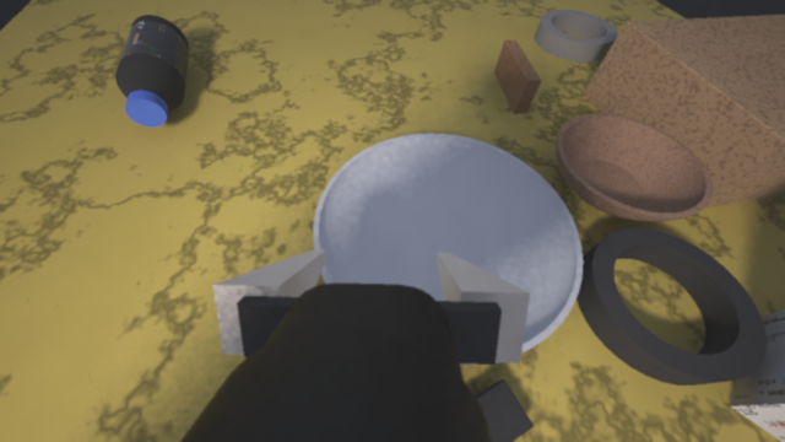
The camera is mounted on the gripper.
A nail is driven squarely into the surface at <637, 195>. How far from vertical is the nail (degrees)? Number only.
1
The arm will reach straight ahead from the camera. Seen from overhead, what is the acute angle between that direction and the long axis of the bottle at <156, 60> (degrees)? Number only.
21
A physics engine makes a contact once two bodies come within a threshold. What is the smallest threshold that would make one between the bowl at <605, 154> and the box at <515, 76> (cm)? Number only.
5.7
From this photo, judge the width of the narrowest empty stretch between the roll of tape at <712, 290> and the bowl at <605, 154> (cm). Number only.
0.6
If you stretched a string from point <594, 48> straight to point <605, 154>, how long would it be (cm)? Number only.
20.1
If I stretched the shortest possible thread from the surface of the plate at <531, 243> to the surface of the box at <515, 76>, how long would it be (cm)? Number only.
9.2
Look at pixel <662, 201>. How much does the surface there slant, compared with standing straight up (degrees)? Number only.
45
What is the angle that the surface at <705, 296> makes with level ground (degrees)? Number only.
90
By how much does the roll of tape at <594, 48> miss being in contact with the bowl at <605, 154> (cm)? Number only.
17.4
